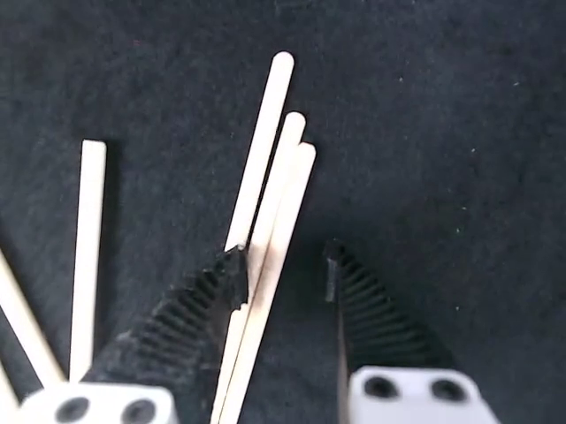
**Question:** What's the z-distance of the bench at (442, 132) from the camera?
**Answer:** 4.7 inches.

**Question:** What's the range from the camera to the surface at (263, 347)?
**Answer:** 5.2 inches.

**Question:** What's the camera's distance to the surface at (33, 343)?
**Answer:** 4.8 inches.

